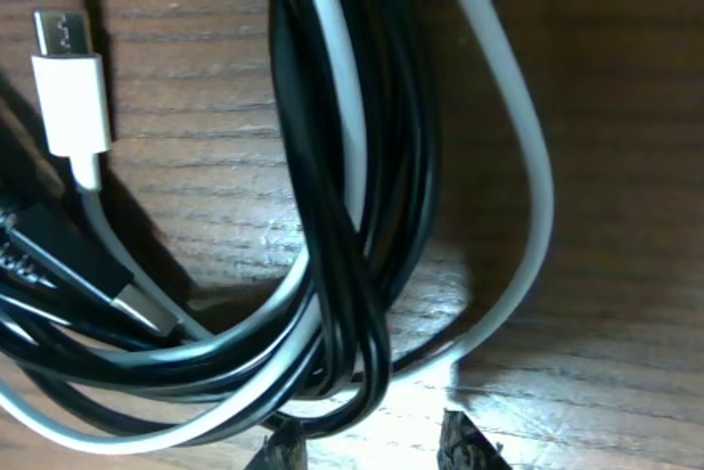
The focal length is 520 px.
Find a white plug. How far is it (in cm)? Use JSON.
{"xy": [64, 72], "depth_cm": 8.9}
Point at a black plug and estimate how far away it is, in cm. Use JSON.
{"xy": [66, 252], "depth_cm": 9.8}
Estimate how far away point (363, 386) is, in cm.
9.2
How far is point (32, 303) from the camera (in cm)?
10.1
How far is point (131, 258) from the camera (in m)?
0.10
